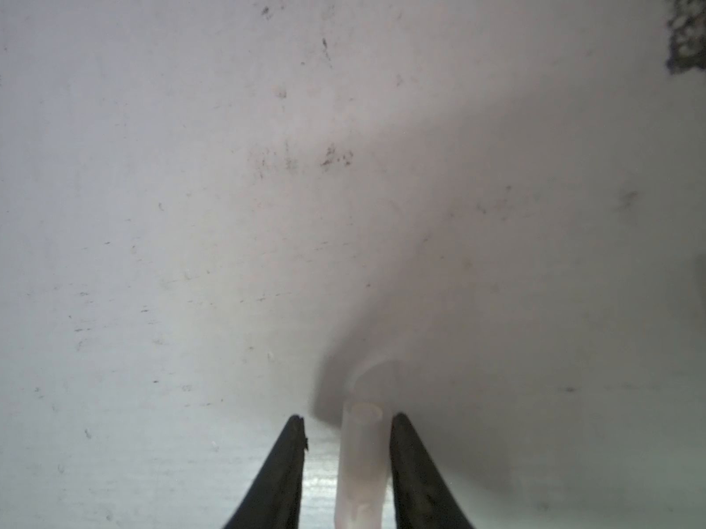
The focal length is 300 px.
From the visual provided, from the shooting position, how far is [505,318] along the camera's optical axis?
0.090 metres

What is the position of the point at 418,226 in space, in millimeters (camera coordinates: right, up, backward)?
(21, 11, -94)

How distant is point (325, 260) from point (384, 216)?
2.4 centimetres

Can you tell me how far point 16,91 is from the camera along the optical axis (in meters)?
0.132

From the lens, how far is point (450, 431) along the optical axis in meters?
0.095

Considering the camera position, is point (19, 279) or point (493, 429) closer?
point (493, 429)

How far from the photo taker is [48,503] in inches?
5.30

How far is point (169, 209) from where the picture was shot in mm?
114

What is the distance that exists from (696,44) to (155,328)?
0.189m

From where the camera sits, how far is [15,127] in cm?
13.3

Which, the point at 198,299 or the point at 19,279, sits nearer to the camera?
the point at 198,299

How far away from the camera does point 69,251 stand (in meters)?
0.127

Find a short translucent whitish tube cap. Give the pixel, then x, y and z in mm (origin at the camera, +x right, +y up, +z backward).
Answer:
[361, 458], at (3, -59, -97)

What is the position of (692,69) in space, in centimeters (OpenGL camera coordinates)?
(8.8, 4.8, -7.8)

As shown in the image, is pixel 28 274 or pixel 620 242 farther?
pixel 28 274

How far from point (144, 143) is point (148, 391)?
93 millimetres

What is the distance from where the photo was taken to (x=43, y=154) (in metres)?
0.129

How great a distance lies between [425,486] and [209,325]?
0.285 ft
